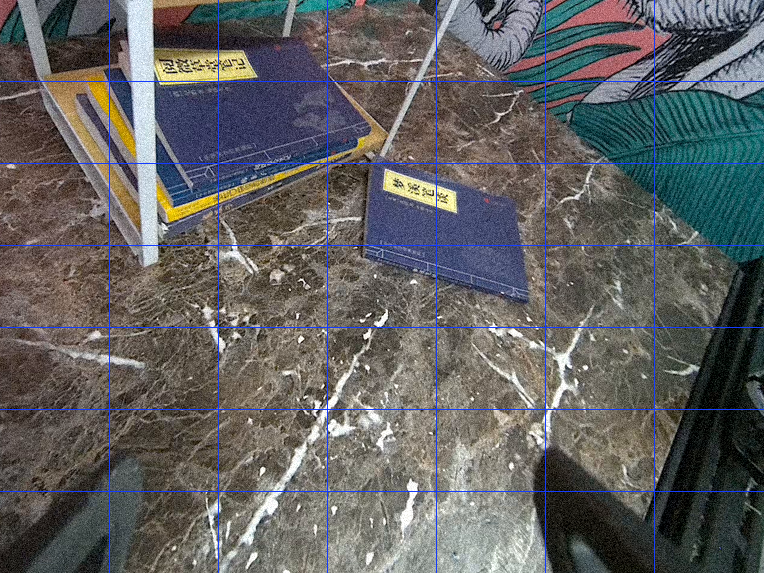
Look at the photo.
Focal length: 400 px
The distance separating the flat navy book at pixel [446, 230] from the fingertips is 37.7 centimetres.
